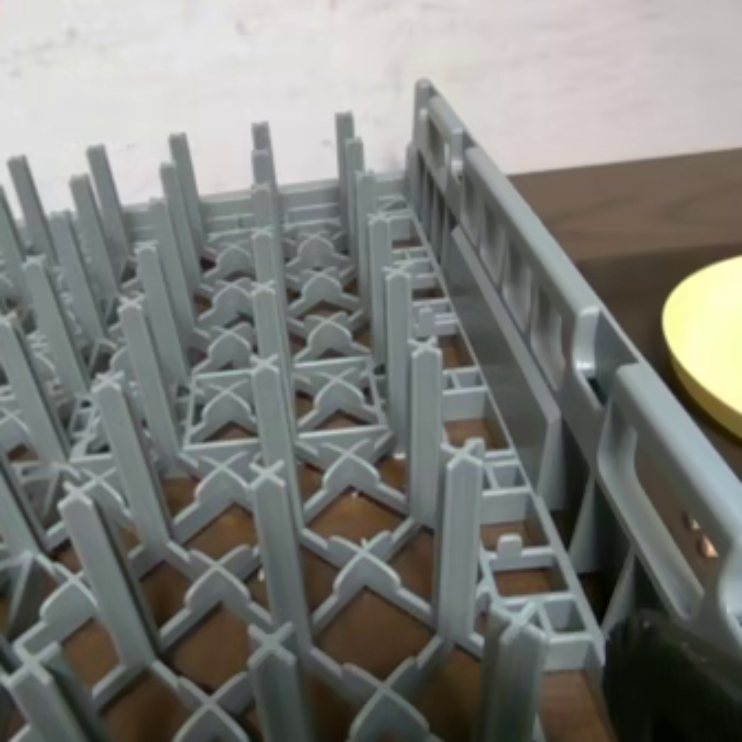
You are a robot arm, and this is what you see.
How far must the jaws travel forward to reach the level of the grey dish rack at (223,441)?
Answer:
0.211 metres forward.
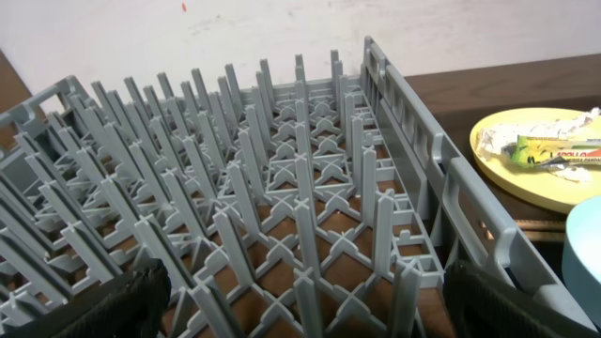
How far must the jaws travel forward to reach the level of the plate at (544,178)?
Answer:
0.204 metres forward.
